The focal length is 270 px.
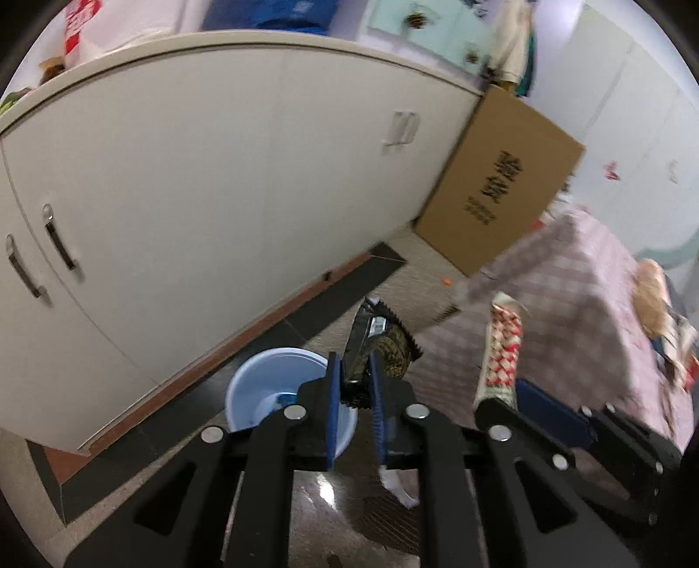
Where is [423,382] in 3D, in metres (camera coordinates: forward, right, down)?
(0.389, 0.112, 0.141)

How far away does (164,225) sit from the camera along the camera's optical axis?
315 millimetres

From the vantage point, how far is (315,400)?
88 mm

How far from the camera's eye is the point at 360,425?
2.351 feet

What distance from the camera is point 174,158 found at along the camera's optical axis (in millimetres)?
257

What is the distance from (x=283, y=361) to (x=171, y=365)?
31.2cm

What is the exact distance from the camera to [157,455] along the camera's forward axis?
49.1cm

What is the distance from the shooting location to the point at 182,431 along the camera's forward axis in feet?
1.849

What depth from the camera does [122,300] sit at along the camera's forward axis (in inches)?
12.62

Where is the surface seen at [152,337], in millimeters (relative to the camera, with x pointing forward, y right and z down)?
(438, -410, 94)

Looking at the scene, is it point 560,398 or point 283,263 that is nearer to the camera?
point 560,398

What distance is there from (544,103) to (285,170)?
5.261ft

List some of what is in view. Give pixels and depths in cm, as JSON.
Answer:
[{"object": "packet", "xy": [503, 350], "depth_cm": 12.4}, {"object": "cardboard box", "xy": [503, 184], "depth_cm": 90.4}, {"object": "light blue trash bin", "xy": [262, 393], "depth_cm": 60.7}, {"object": "dark mat", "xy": [341, 284], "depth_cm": 100.8}]

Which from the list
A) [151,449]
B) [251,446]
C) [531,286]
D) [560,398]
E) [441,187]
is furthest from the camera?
[441,187]

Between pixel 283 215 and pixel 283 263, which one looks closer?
pixel 283 215

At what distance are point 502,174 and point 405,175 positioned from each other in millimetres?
439

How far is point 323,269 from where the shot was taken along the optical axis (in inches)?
35.30

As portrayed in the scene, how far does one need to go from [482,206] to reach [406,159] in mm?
477
